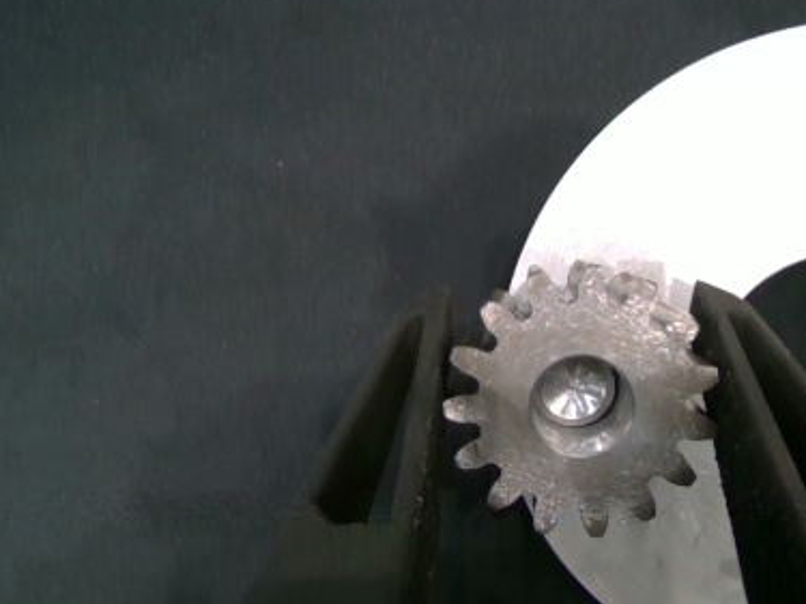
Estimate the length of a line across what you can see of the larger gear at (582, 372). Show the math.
Physical span ≈ 3.7 cm
Opposite edges: (567, 508), (595, 265)
Span in pixels = √((595 − 567)² + (508 − 265)²) = 245 px
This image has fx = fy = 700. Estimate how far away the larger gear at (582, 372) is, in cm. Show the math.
Depth = focal length × physical span / span in pixels = 700 × 3.7 / 245 = 10.6 cm
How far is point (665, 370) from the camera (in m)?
0.101
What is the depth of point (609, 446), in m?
0.104
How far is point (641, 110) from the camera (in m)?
0.141
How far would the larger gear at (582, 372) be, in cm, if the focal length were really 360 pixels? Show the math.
Depth = focal length × physical span / span in pixels = 360 × 3.7 / 245 = 5.4 cm
